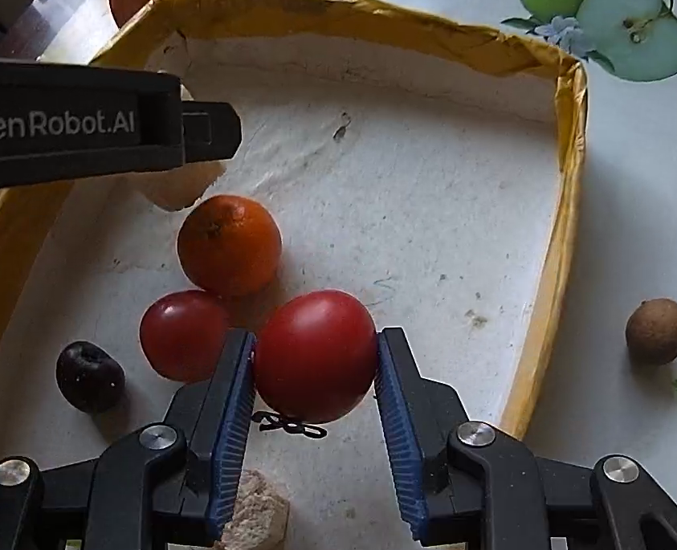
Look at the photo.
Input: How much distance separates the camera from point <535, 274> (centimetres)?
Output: Depth: 15.4 centimetres.
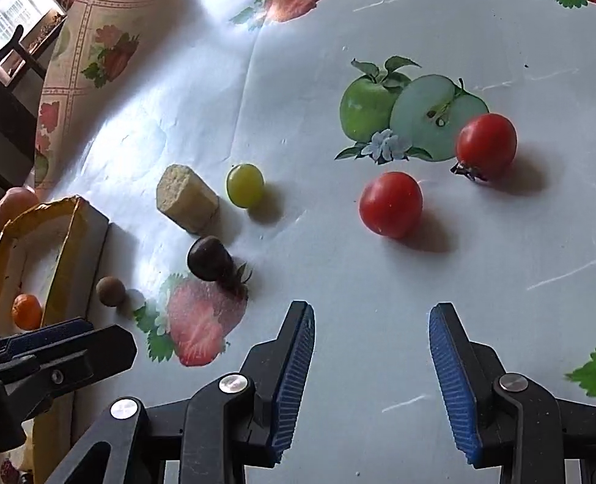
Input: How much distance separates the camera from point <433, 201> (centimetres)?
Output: Depth: 17.7 centimetres.
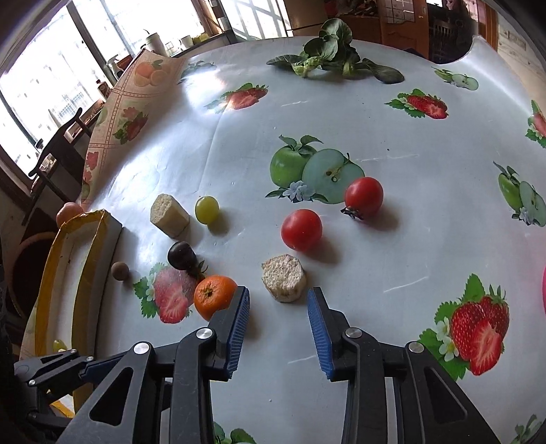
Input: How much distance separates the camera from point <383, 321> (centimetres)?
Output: Depth: 11.4 centimetres.
